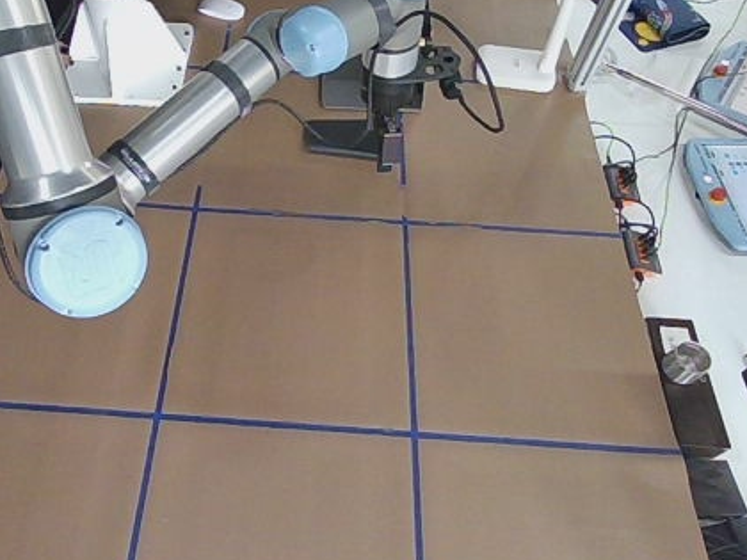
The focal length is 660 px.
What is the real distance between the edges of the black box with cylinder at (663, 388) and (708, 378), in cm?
9.4
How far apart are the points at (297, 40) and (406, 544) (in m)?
0.696
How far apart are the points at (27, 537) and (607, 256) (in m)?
1.058
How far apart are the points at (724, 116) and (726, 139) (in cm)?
5.8
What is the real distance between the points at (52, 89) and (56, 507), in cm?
63.5
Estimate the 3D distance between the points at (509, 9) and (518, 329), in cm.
89.4
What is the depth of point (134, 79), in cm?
143.1
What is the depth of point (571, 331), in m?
1.110
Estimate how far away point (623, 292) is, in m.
1.151
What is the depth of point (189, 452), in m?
0.992
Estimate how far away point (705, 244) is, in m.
1.336
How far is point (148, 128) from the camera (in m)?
0.816
